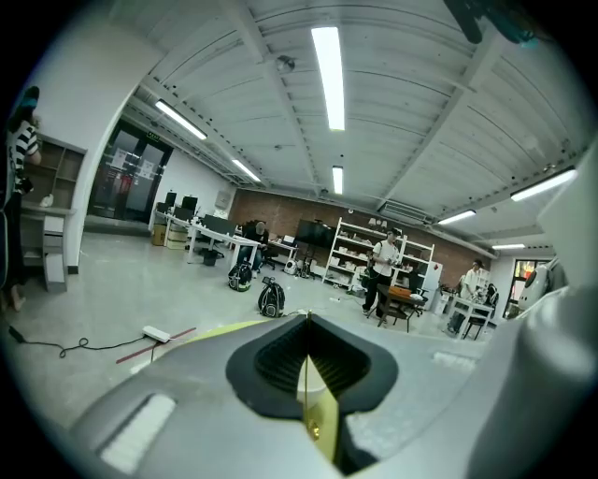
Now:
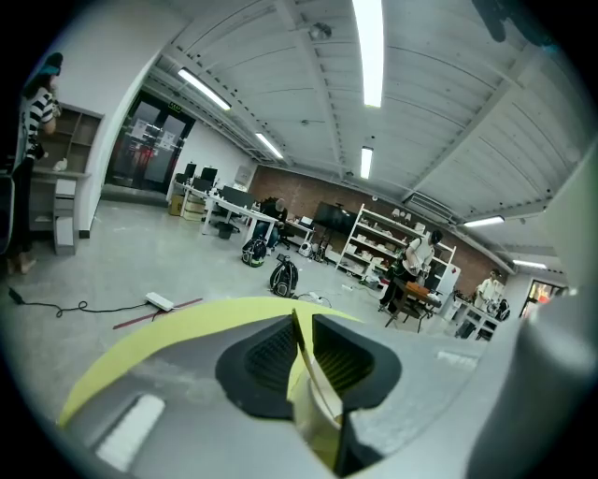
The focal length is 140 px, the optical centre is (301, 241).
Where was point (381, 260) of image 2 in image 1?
[364, 268]
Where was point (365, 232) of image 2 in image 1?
[346, 244]
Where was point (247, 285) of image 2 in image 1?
[236, 311]
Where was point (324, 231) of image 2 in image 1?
[307, 247]
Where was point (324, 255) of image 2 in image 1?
[310, 271]
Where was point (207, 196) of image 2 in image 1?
[190, 225]
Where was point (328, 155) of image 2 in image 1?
[302, 175]
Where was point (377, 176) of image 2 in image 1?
[350, 190]
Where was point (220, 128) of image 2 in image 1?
[198, 155]
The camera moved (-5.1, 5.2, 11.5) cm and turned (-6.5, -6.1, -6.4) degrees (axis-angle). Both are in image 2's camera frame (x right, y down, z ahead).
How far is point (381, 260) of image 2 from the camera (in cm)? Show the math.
Match in image 1: (364, 268)
Lens distortion: too large to triangulate
Depth by eye ≈ 328.2 cm
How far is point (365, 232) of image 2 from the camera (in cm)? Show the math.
Match in image 1: (346, 244)
Lens distortion: small
Corrected for the turn = (346, 244) rotated by (6.5, 6.1, 6.4) degrees = (363, 234)
Shift in x = 363 - 365 = -2 px, too small to triangulate
Depth by eye ≈ 372.4 cm
